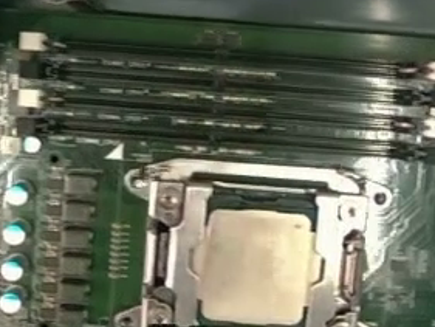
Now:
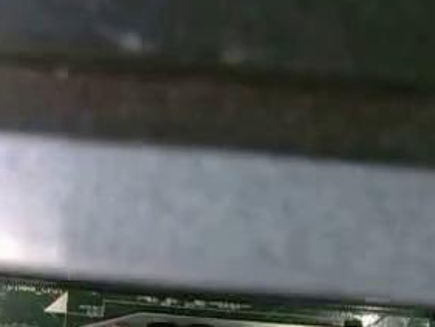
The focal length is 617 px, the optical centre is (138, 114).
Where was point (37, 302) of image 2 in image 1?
[100, 152]
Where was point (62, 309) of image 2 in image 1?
[119, 156]
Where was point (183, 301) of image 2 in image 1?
[210, 149]
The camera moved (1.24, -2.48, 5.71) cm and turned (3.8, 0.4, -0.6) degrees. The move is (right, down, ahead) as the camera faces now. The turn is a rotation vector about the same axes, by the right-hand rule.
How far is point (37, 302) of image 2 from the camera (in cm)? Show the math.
Same point in image 1: (100, 152)
Lens distortion: small
Corrected for the turn = (100, 152) rotated by (-3.8, -0.4, 0.6) degrees = (95, 193)
Shift in y = 193 − 302 = -109 px
Pixels from centre = 193 − 114 = 79 px
Depth = (focal length × move down − pixels from centre × move ahead) ÷ shift = (617 × (-2.48) − 79 × 5.71) ÷ (-109) = (-1530.16 − 451.09) ÷ (-109) = -1981.25 ÷ (-109) = 18.2 cm
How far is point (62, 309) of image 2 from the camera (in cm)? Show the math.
Same point in image 1: (119, 156)
Lens distortion: small
Corrected for the turn = (119, 156) rotated by (-3.8, -0.4, 0.6) degrees = (114, 197)
Shift in y = 197 − 309 = -112 px
Pixels from centre = 197 − 114 = 83 px
Depth = (focal length × move down − pixels from centre × move ahead) ÷ shift = (617 × (-2.48) − 83 × 5.71) ÷ (-112) = (-1530.16 − 473.93) ÷ (-112) = -2004.09 ÷ (-112) = 17.9 cm
